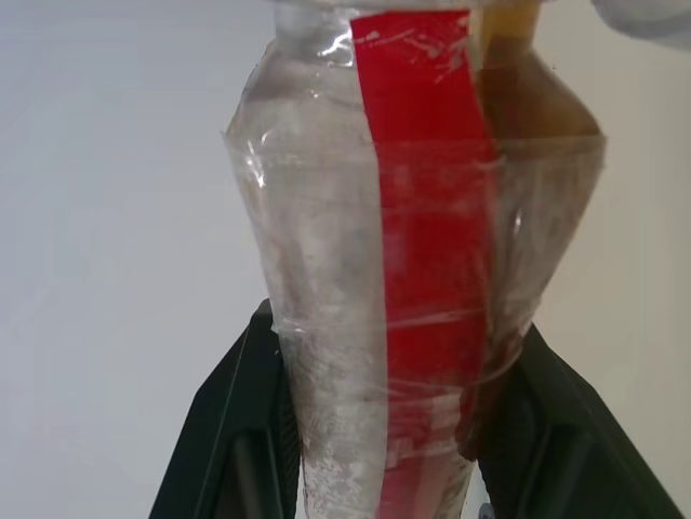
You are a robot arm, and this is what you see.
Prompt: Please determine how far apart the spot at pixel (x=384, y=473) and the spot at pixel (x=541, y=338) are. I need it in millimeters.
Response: They're about 34 mm apart.

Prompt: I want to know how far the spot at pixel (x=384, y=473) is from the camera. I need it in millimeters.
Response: The depth is 70 mm.

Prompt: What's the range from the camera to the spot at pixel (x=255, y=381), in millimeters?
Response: Roughly 64 mm.

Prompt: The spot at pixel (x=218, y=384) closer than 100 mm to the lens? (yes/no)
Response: Yes

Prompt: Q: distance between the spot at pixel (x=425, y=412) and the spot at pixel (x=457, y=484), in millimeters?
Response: 21 mm

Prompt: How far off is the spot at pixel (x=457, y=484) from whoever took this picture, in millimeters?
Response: 75 mm.

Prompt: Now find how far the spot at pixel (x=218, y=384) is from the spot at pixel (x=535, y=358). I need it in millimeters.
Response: Straight line: 49 mm.

